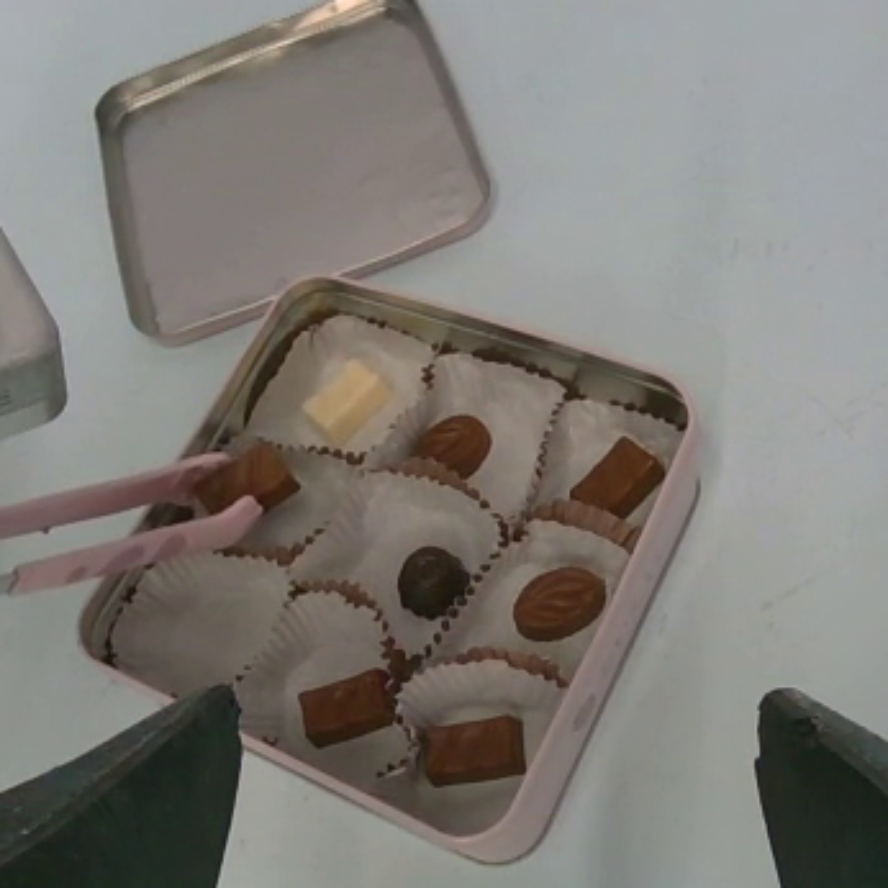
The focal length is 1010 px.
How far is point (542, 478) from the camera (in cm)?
38.9
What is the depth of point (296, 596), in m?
0.38
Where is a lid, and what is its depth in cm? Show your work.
Location: (298, 150)
Opposite edges: (113, 228), (455, 95)
Apparent size = sqrt((455 - 113)**2 + (228 - 95)**2) = 367 px
Real size ~ 18.8 cm
Depth = focal length * real size / apparent size = 1010 * 18.8 / 367 = 51.7 cm
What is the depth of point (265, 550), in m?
0.39
